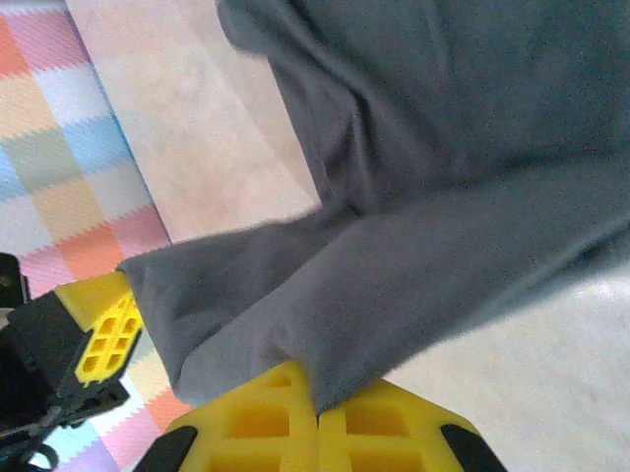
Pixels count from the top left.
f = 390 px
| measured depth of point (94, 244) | 68 cm. |
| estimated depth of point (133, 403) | 73 cm. |
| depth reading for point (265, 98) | 35 cm. |
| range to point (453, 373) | 33 cm. |
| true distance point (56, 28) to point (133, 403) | 67 cm. |
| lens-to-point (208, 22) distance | 36 cm. |
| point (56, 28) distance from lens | 63 cm. |
